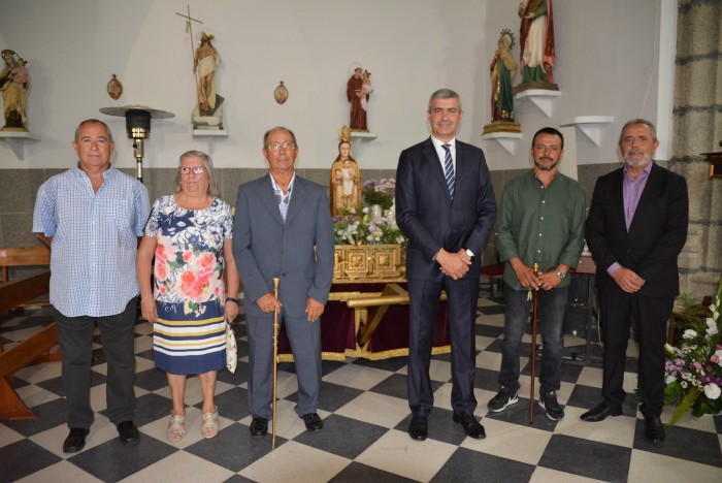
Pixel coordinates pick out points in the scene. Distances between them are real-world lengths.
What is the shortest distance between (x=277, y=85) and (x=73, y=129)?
2878 millimetres

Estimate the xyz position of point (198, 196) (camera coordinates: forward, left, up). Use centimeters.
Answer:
(281, 92, 25)

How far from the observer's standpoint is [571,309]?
454 cm

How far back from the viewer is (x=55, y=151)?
6.63 m

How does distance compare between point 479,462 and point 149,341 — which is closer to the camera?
point 479,462

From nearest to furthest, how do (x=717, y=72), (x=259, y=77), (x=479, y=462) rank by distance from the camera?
(x=479, y=462)
(x=717, y=72)
(x=259, y=77)

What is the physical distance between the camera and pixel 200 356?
285cm

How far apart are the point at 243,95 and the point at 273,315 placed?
17.4ft

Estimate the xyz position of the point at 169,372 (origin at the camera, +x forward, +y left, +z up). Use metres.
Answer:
(2.86, 1.11, -0.75)

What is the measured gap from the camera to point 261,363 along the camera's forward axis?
294 cm

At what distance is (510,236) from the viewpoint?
326cm

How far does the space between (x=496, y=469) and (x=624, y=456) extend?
744 millimetres

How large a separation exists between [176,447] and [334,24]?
6694mm

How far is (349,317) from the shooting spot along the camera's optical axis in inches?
161

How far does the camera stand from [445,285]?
114 inches

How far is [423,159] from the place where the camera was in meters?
2.87

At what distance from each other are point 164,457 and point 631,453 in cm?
258

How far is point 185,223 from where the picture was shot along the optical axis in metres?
2.73

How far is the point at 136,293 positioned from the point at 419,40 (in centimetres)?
668

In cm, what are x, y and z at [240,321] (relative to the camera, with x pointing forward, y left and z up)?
(582, 141, -94)

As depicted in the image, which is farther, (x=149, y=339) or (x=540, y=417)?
(x=149, y=339)

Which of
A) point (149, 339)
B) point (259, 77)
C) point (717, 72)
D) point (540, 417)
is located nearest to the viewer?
point (540, 417)

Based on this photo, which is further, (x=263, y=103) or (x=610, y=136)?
(x=263, y=103)
